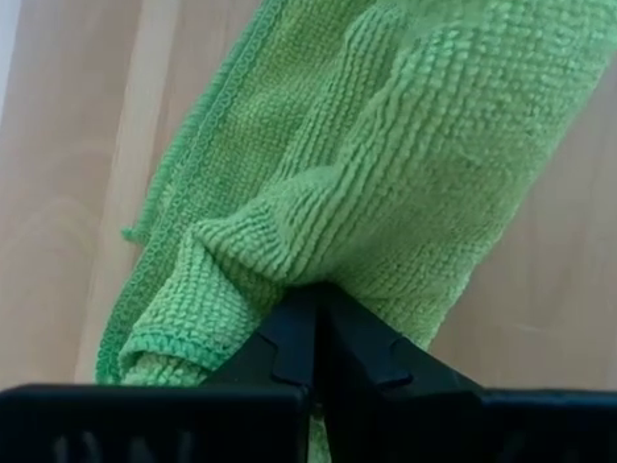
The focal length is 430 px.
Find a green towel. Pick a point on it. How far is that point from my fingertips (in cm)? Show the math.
Where the fingertips would meet: pixel (315, 304), depth: about 11.0 cm
Green towel: pixel (404, 160), depth: about 8.0 cm
Forward = object depth - fingertip depth = 8.0 - 11.0 = -3.0 cm
Right of the fingertips: about 1.4 cm
Down from the fingertips: about -3.2 cm
Distance = sqrt(forward^2 + right^2 + down^2) = sqrt((-3.0)^2 + 1.4^2 + (-3.2)^2) = 4.6 cm
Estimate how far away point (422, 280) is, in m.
0.09
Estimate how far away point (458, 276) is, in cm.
9.1
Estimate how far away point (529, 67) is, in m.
0.08
